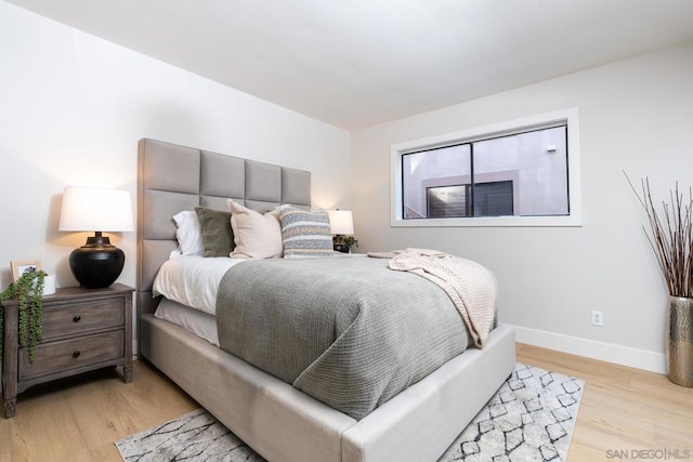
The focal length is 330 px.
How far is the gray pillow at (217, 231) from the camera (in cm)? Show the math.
Endpoints: (209, 208), (215, 257)
True size ≈ 37.5 cm
Apparent size = √((215 - 209)² + (257 - 208)²) = 49 px
Distance from the camera = focal length · true size / apparent size = 330 · 37.5 / 49 = 252.6 cm
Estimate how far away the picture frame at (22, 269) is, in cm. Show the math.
Endpoints: (10, 268), (42, 268)
True size ≈ 18.1 cm
Apparent size = 42 - 10 = 32 px
Distance from the camera = focal length · true size / apparent size = 330 · 18.1 / 32 = 186.7 cm
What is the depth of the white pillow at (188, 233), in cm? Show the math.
Endpoints: (183, 210), (193, 255)
True size ≈ 35.5 cm
Apparent size = √((193 - 183)² + (255 - 210)²) = 46 px
Distance from the camera = focal length · true size / apparent size = 330 · 35.5 / 46 = 254.7 cm
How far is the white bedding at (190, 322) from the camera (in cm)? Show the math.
Endpoints: (157, 305), (218, 334)
True size ≈ 40.5 cm
Apparent size = √((218 - 157)² + (334 - 305)²) = 68 px
Distance from the camera = focal length · true size / apparent size = 330 · 40.5 / 68 = 196.5 cm
